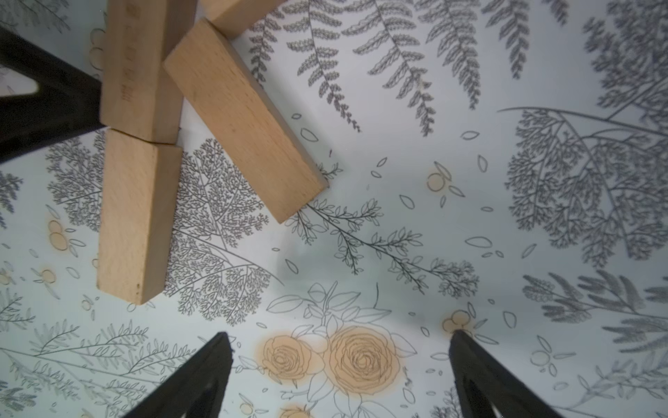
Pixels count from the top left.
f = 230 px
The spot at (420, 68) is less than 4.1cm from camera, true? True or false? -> false
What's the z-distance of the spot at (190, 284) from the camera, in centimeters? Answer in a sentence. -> The range from the camera to the spot at (190, 284) is 12.7cm.
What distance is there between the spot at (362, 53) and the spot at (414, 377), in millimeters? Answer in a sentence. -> Measured point to point, the spot at (362, 53) and the spot at (414, 377) are 146mm apart.
